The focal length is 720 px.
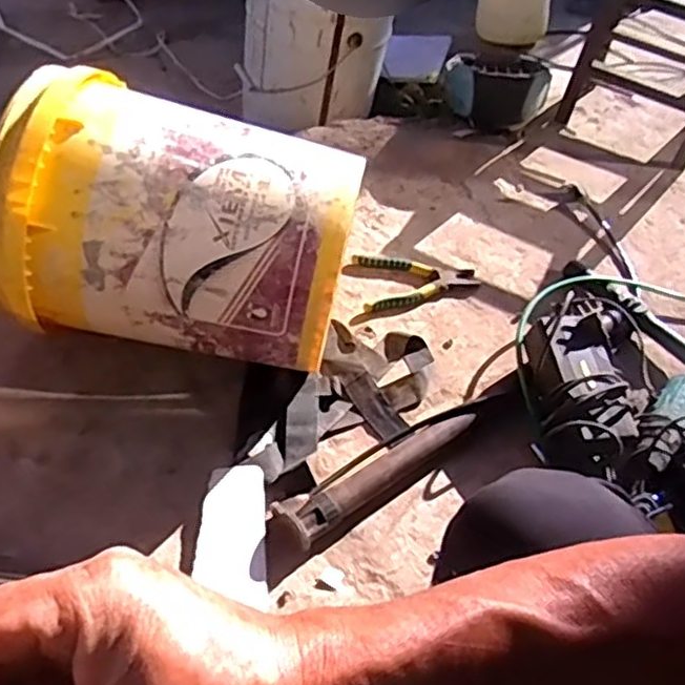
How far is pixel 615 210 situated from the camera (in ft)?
4.07

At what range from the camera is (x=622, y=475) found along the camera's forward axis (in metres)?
0.86

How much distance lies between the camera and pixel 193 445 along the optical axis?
846mm

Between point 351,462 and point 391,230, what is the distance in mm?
440

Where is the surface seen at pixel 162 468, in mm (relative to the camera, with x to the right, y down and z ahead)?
(-201, 140, 823)

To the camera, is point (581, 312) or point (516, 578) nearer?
point (516, 578)

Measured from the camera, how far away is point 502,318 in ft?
3.41

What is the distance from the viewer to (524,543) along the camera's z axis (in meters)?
0.38

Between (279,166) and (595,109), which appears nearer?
(279,166)

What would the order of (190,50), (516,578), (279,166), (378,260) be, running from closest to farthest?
(516,578) < (279,166) < (378,260) < (190,50)

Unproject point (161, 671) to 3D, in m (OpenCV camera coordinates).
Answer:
(-0.057, 0.104, 0.233)

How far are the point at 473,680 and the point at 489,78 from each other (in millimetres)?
1257

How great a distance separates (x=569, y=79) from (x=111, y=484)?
113.6 cm

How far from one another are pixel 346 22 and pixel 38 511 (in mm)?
965

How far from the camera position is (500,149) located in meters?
1.33

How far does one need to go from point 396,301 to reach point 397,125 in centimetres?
47.8

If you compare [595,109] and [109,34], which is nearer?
[595,109]

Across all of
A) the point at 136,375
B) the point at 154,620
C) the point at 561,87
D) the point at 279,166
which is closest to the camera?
the point at 154,620

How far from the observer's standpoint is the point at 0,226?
0.74 metres

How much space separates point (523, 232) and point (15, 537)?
33.57 inches

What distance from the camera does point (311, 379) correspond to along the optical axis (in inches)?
35.89

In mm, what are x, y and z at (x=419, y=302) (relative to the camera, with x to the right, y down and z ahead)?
(111, -58, 1035)

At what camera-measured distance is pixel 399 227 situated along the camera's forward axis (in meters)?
1.15
